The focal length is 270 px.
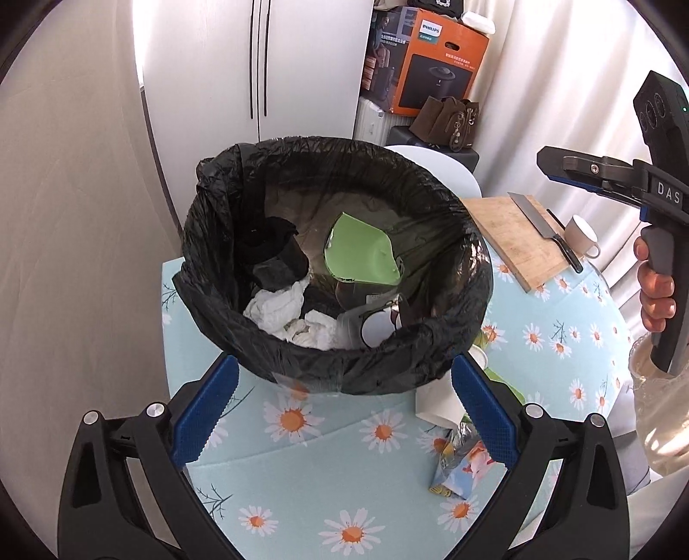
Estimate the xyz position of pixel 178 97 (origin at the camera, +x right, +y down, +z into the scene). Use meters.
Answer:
(-0.688, -0.762, 0.745)

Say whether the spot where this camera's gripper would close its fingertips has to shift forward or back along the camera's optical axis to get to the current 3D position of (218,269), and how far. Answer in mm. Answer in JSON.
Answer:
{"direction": "forward", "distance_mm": 70}

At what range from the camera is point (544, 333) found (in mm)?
369

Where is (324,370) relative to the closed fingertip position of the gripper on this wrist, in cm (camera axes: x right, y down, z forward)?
(-1.0, 1.5, 1.1)

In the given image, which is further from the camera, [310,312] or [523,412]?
[310,312]

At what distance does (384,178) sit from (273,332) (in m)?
0.209

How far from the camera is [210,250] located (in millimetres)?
188

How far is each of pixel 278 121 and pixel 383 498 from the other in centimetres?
134.4

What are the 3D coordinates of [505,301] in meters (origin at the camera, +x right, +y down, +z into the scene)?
(0.281, 0.038, 0.399)

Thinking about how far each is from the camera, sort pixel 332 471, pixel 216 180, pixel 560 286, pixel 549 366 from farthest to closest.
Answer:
pixel 560 286 → pixel 549 366 → pixel 332 471 → pixel 216 180

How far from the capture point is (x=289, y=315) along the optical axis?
27.8cm

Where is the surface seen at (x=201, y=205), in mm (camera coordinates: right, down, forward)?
(-113, -60, 184)

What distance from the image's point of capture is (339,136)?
4.132 feet

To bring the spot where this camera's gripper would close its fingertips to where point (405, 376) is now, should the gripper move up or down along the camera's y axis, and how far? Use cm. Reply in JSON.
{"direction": "down", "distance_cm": 2.7}

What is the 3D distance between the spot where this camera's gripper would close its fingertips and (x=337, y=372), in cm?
2.3

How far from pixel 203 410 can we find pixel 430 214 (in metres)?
0.260

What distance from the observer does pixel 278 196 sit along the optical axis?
0.294 metres

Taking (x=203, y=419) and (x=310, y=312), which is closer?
(x=203, y=419)

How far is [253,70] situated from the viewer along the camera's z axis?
0.806 metres

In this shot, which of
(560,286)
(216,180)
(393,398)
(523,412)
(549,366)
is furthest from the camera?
(560,286)

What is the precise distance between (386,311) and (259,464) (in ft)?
0.708

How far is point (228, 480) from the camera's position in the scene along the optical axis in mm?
207

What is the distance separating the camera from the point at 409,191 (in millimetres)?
274

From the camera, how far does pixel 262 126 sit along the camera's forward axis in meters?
1.047

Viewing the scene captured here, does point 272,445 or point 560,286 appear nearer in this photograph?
point 272,445

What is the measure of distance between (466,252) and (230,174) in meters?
0.218

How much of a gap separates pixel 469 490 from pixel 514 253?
1.423ft
